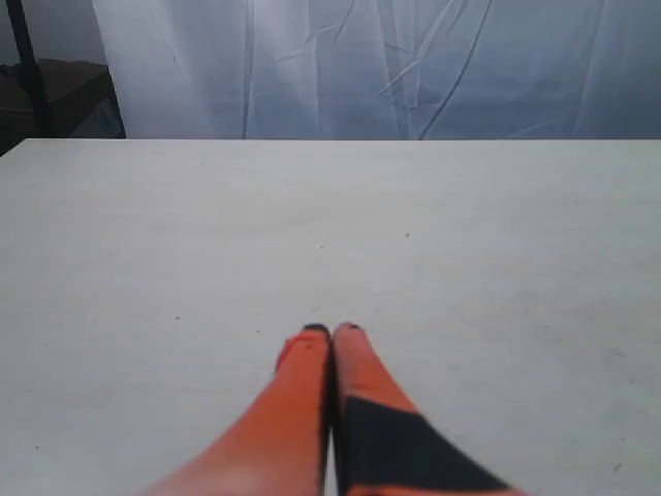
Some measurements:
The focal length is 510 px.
depth at the spot at pixel (555,439) - 30 centimetres
range to the dark stand near (31,62) - 76 centimetres
range the spot at pixel (625,374) to the dark stand near (31,62) - 83 centimetres
the spot at pixel (279,193) → the spot at pixel (468,16) length - 39 centimetres
distance camera to the spot at pixel (282,235) - 50 centimetres
